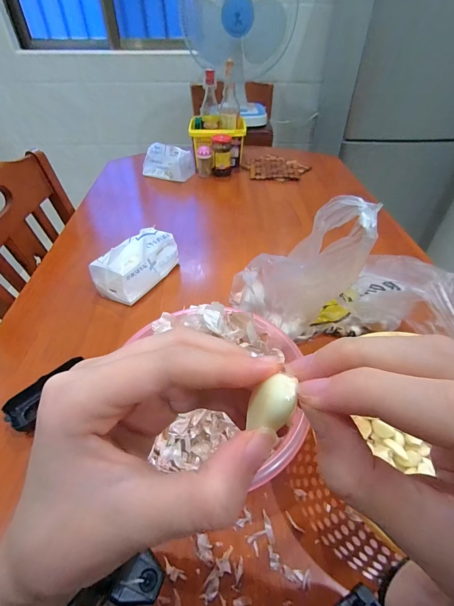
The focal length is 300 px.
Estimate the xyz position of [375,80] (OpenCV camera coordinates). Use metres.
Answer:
(0.758, -1.137, 1.536)

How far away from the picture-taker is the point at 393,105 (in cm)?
154.5

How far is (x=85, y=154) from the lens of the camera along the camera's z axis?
1.911 metres

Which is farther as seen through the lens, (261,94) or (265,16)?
(261,94)

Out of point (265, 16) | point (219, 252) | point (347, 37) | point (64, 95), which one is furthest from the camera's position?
point (64, 95)

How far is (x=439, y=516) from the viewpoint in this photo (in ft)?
0.278

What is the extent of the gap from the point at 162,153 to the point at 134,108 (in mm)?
1138

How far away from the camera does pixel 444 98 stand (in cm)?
140.6

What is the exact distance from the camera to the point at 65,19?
5.137 ft

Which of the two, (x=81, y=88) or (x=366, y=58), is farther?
(x=81, y=88)

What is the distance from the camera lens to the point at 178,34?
158.5 cm

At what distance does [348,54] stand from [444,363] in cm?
199.0

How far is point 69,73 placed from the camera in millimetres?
1681

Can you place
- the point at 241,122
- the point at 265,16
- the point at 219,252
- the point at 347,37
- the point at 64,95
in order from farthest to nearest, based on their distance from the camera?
the point at 64,95
the point at 347,37
the point at 265,16
the point at 241,122
the point at 219,252

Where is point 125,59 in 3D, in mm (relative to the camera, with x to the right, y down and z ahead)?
(-558, -1335, 1652)

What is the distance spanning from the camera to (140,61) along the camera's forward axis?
5.441 ft

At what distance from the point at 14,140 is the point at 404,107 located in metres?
2.126

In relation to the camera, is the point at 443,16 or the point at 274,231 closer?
the point at 274,231

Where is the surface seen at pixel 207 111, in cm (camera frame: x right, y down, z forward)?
(-7.0, -67.7, 106.6)

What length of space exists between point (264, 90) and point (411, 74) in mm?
704

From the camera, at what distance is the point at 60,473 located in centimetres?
9.5

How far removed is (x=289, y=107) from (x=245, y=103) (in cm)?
53.6

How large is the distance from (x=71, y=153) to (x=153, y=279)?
1.775m
